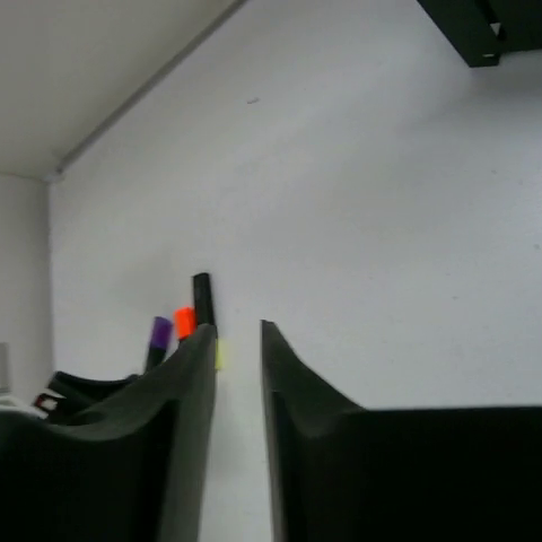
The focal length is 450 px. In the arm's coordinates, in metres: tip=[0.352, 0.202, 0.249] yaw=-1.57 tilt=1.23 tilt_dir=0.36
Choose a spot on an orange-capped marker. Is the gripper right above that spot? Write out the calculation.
Orange-capped marker: at (185, 318)
Spot straight below the gripper: (473, 346)
Gap right in the picture: about -0.292 m
Gap up in the picture: about 0.040 m
Picture right, in the arm's axes = (cos(yaw), sin(yaw)) = (cos(-1.57), sin(-1.57)) = (0.001, -1.000)
Picture up, in the arm's axes = (-sin(yaw), cos(yaw)) = (1.000, 0.001)
Move = gap right * picture right + gap up * picture up = -0.292 * (0.001, -1.000) + 0.040 * (1.000, 0.001) = (0.040, 0.292) m
New position = tip + move = (0.352, 0.202) + (0.040, 0.292) = (0.392, 0.494) m
Length of the move = sqrt(0.040^2 + 0.292^2) = 0.295 m
Lined up (within 0.02 m)? 0.295 >= 0.02, so no
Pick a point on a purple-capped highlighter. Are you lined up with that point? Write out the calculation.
Purple-capped highlighter: at (163, 328)
Spot straight below the gripper: (473, 346)
Gap right in the picture: about -0.341 m
Gap up in the picture: about 0.034 m
Picture right, in the arm's axes = (cos(yaw), sin(yaw)) = (cos(-1.57), sin(-1.57)) = (0.001, -1.000)
Picture up, in the arm's axes = (-sin(yaw), cos(yaw)) = (1.000, 0.001)
Move = gap right * picture right + gap up * picture up = -0.341 * (0.001, -1.000) + 0.034 * (1.000, 0.001) = (0.034, 0.341) m
New position = tip + move = (0.352, 0.202) + (0.034, 0.341) = (0.386, 0.543) m
Length of the move = sqrt(0.034^2 + 0.341^2) = 0.343 m
Lined up (within 0.02 m)? 0.343 >= 0.02, so no
